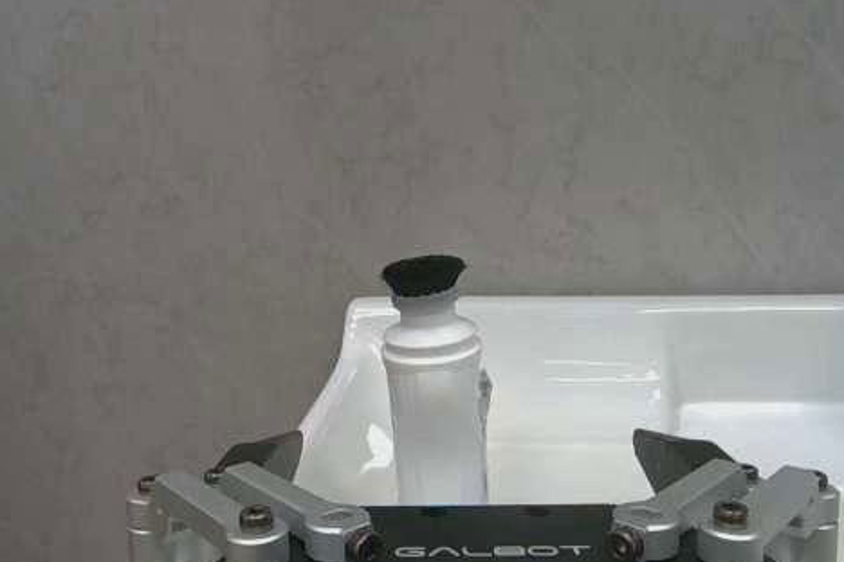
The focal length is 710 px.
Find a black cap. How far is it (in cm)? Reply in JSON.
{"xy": [415, 276], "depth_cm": 26.1}
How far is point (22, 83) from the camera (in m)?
0.497
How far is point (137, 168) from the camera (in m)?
0.504
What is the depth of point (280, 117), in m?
0.481
